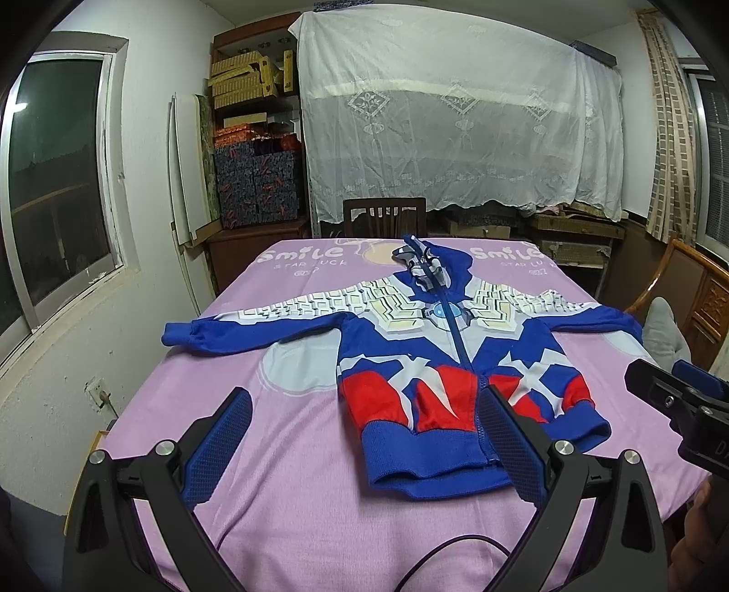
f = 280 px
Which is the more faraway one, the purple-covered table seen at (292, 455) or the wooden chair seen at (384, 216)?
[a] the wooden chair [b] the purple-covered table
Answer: a
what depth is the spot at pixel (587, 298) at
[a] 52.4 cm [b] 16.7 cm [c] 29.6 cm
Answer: a
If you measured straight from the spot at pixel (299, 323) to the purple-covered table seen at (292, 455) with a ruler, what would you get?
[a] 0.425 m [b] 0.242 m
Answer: b
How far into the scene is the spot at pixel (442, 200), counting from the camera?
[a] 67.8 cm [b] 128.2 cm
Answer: b
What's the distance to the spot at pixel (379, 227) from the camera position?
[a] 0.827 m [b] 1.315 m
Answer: b
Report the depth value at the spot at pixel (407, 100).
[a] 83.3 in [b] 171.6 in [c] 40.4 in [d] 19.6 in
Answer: c
